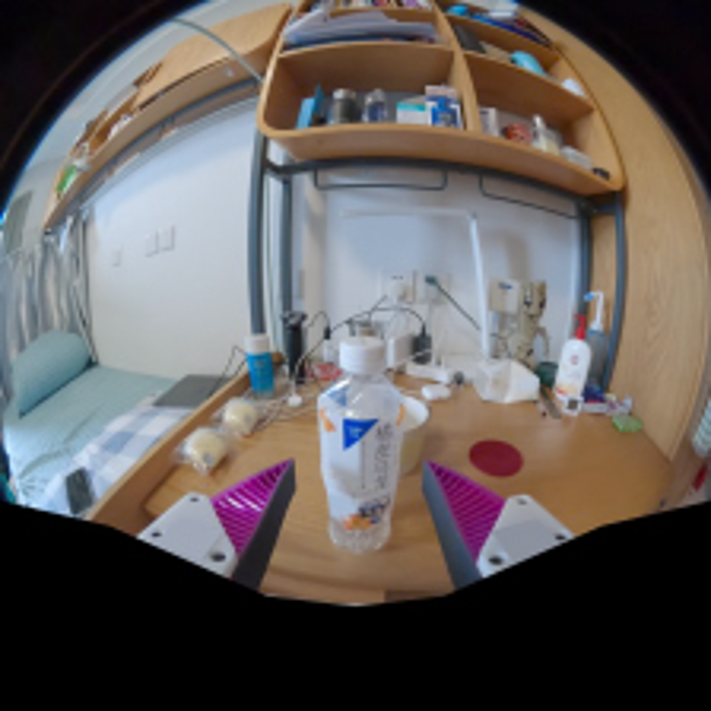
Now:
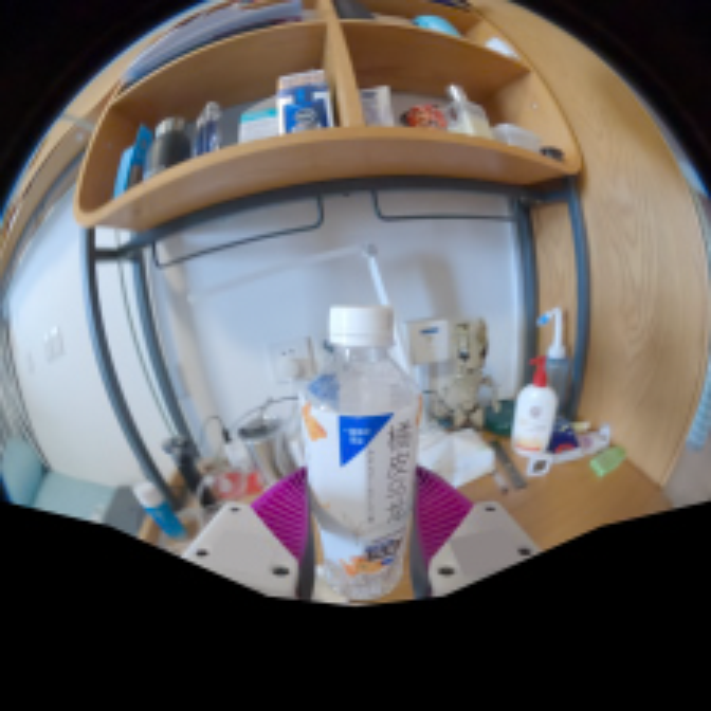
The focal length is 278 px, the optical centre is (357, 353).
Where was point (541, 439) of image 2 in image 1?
[576, 386]
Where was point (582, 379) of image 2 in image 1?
[614, 355]
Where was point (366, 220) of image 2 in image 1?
[473, 194]
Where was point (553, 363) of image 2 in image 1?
[594, 334]
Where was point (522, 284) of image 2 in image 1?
[579, 273]
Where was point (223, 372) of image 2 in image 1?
[340, 283]
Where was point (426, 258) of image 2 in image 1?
[511, 234]
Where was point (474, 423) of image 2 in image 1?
[528, 363]
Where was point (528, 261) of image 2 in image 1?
[586, 256]
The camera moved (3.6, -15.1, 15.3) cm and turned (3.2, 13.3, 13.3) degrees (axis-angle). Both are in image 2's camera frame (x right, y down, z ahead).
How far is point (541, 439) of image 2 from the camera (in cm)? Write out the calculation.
In image 1: (576, 386)
Lens distortion: too large to triangulate
Depth ≈ 39.0 cm
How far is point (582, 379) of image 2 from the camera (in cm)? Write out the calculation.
In image 1: (614, 355)
Lens distortion: too large to triangulate
Depth ≈ 42.2 cm
